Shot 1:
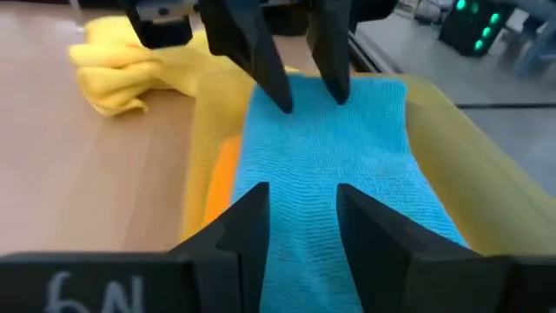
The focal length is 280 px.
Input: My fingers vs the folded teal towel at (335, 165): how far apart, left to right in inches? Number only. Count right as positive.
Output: +0.8
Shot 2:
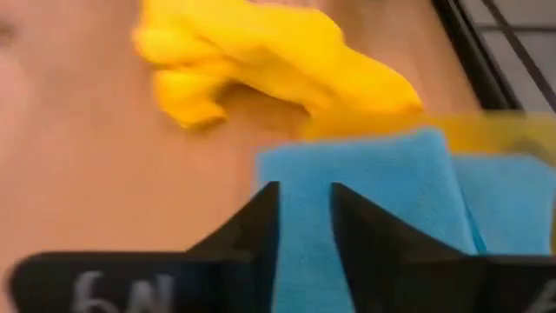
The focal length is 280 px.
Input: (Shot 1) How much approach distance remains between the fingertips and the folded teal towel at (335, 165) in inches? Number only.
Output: 1.7
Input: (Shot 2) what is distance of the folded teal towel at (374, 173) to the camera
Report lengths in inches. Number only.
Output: 5.8
